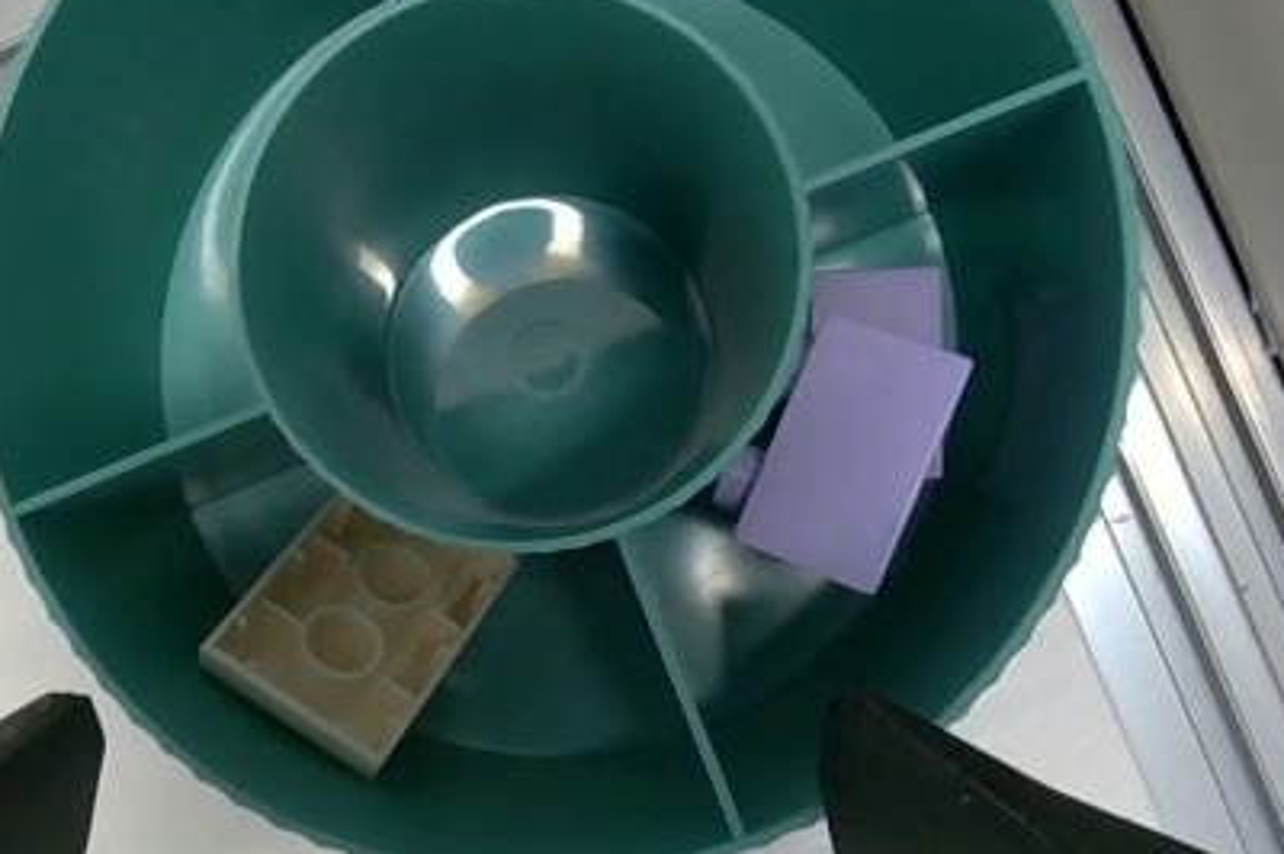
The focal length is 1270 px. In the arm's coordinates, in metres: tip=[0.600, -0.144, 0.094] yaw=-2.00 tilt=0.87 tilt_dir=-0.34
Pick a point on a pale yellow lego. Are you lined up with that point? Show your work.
Pale yellow lego: at (361, 618)
Spot straight below the gripper: (499, 671)
Gap right in the picture ~ -0.020 m
Gap up in the picture ~ 0.010 m
Picture right, in the arm's axes = (cos(yaw), sin(yaw)) = (cos(-2.00), sin(-2.00)) = (-0.416, -0.909)
Picture up, in the arm's axes = (-sin(yaw), cos(yaw)) = (0.909, -0.416)
Move = gap right * picture right + gap up * picture up = -0.020 * (-0.416, -0.909) + 0.010 * (0.909, -0.416) = (0.017, 0.014) m
New position = tip + move = (0.600, -0.144) + (0.017, 0.014) = (0.617, -0.130) m
Length of the move = sqrt(0.017**2 + 0.014**2) = 0.022 m
Lined up (within 0.02 m)? 0.022 >= 0.02, so no
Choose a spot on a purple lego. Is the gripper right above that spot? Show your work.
Purple lego: at (858, 435)
Spot straight below the gripper: (499, 671)
Gap right in the picture ~ 0.052 m
Gap up in the picture ~ 0.036 m
Picture right, in the arm's axes = (cos(yaw), sin(yaw)) = (cos(-2.00), sin(-2.00)) = (-0.416, -0.909)
Picture up, in the arm's axes = (-sin(yaw), cos(yaw)) = (0.909, -0.416)
Move = gap right * picture right + gap up * picture up = 0.052 * (-0.416, -0.909) + 0.036 * (0.909, -0.416) = (0.011, -0.062) m
New position = tip + move = (0.600, -0.144) + (0.011, -0.062) = (0.611, -0.206) m
Length of the move = sqrt(0.011**2 + (-0.062)**2) = 0.063 m
Lined up (within 0.02 m)? 0.063 >= 0.02, so no
